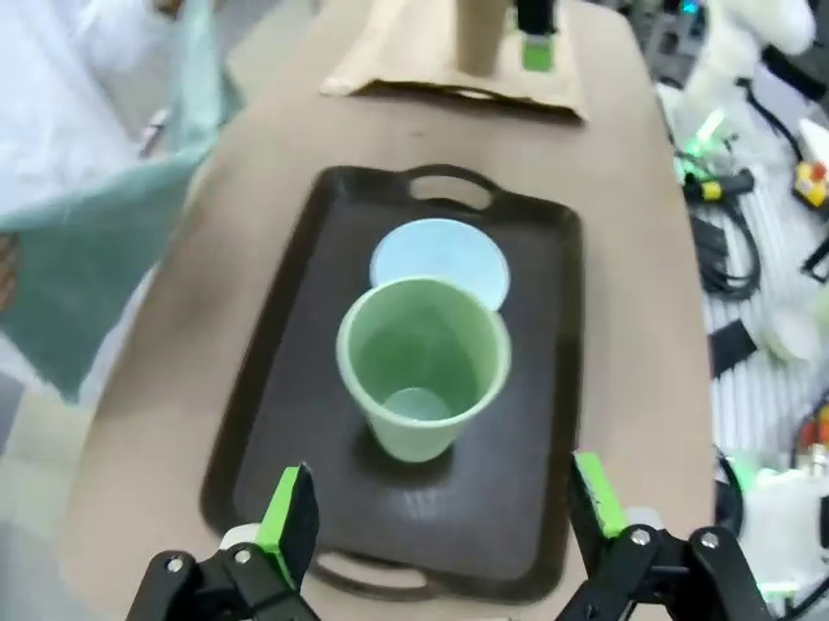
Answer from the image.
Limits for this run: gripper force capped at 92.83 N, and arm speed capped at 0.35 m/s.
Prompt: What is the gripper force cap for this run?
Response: 92.83 N

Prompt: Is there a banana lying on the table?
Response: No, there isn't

Prompt: Say which is nearer to the lens: the object near column 390, row 53 or the dark tray near column 531, row 428.
Response: dark tray

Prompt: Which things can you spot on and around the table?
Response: Green cup, light blue round item, dark tray, teal cloth, brown paper, cables, gripper fingers

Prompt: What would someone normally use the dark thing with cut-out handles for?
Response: Carrying food, drinks or dishes

Prompt: Does the dark tray near column 531, row 428 measure less than 60 cm from side to side? True or false?
Response: True

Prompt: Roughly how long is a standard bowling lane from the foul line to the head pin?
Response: About 18.3 metres (60 feet)

Prompt: Given the brown tumbler near column 482, row 31 and the object near column 441, row 259, return the one closer to the camera.
Response: object near column 441, row 259

